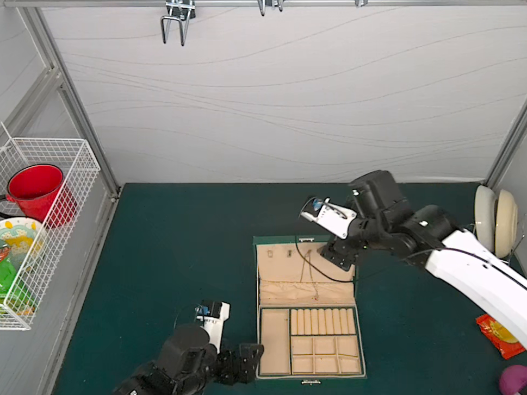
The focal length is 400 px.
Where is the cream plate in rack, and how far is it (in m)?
(506, 209), 0.951 m
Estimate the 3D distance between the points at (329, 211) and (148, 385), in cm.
39.2
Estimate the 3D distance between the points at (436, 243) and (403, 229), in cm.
4.8
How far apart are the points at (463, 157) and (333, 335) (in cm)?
69.9
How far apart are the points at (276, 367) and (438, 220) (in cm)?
47.3
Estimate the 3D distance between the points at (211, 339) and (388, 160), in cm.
80.6
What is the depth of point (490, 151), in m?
1.187
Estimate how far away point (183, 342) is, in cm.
59.9
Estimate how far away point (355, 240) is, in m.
0.665
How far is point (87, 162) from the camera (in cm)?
77.8
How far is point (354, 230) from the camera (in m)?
0.672
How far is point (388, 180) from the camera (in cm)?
59.4
